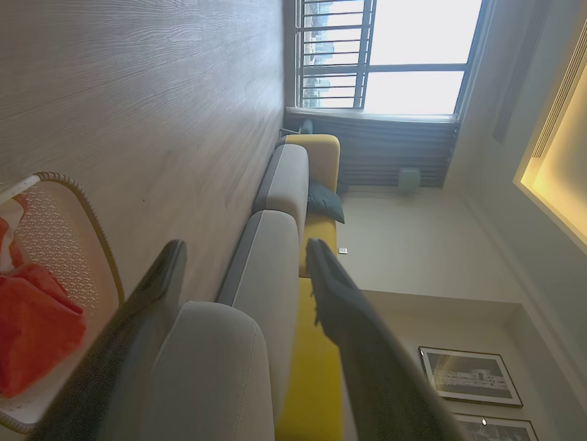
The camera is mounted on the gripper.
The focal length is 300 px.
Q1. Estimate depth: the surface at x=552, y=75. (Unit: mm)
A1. 2991 millimeters

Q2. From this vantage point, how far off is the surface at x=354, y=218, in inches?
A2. 141.6 inches

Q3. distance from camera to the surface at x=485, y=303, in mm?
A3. 2781 millimeters

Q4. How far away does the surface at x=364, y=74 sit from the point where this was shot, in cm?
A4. 372.3 centimeters

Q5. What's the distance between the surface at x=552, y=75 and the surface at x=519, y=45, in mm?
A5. 576 millimeters

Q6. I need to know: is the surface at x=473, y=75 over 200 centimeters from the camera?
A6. yes

